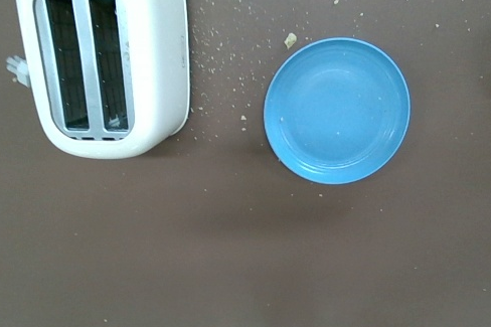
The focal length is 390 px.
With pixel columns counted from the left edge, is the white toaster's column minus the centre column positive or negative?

Negative.

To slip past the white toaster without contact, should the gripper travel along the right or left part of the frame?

Right.

